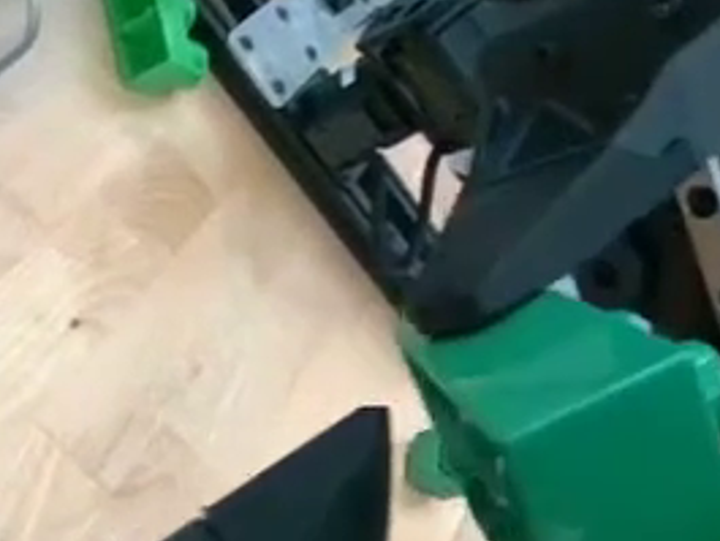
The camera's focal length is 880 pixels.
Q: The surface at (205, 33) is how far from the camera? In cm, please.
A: 51.4 centimeters.
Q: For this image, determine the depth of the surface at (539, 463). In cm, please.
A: 7.9 centimeters.
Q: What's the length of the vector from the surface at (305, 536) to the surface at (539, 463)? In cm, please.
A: 2.2 centimeters.
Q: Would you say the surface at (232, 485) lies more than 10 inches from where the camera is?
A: Yes.
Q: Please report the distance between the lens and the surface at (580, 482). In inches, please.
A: 3.1 inches.
